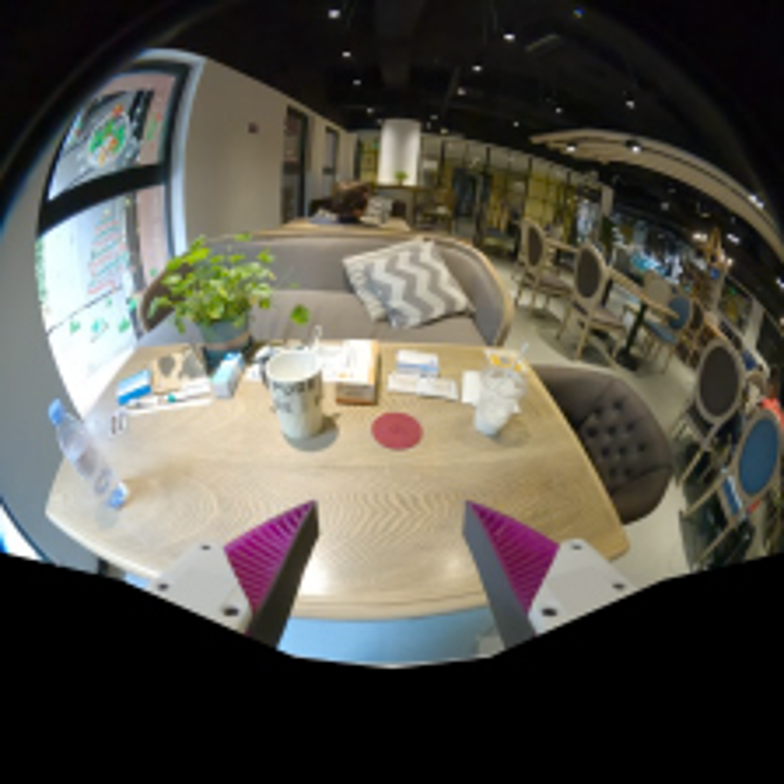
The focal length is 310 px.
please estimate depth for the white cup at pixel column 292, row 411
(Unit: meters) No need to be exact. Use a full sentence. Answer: The z-distance from the camera to the white cup at pixel column 292, row 411 is 0.46 meters.
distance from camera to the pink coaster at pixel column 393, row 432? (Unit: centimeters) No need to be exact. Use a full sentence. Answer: The pink coaster at pixel column 393, row 432 is at a depth of 54 centimeters.
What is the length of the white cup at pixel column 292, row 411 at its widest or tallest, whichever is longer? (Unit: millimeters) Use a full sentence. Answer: The overall length of the white cup at pixel column 292, row 411 works out to 147 millimeters.
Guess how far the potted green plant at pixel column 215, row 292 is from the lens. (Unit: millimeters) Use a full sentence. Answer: The distance from the camera to the potted green plant at pixel column 215, row 292 is 531 millimeters.
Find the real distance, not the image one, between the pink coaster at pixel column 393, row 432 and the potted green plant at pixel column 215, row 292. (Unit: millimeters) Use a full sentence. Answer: Measured in 3D, the distance from the pink coaster at pixel column 393, row 432 to the potted green plant at pixel column 215, row 292 is 462 millimeters.
